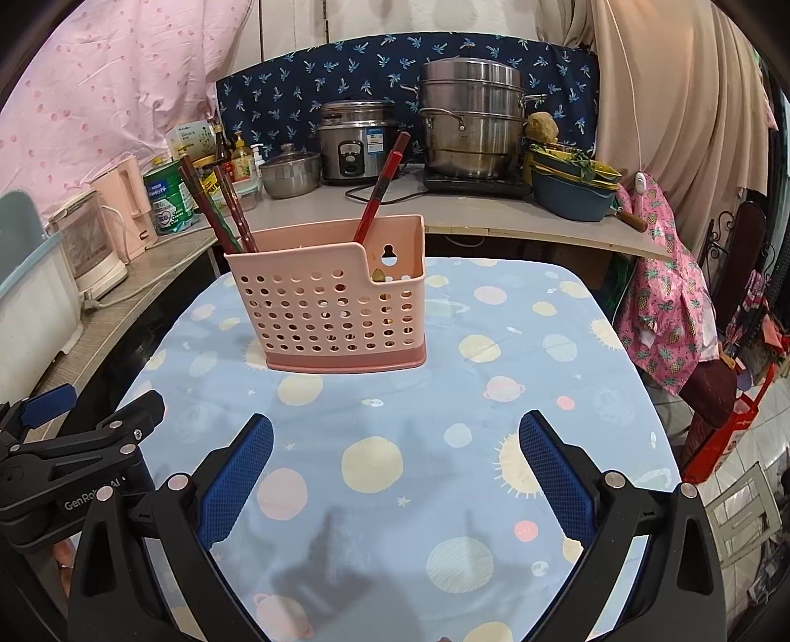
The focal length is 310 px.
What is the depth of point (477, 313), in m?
0.391
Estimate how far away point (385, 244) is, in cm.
29.9
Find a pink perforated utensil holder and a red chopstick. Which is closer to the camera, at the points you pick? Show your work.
Pink perforated utensil holder: pixel (316, 308), depth ≈ 27.6 cm
Red chopstick: pixel (396, 154), depth ≈ 19.0 cm
Comparison: 19.0 < 27.6
Answer: red chopstick
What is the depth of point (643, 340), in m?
0.650
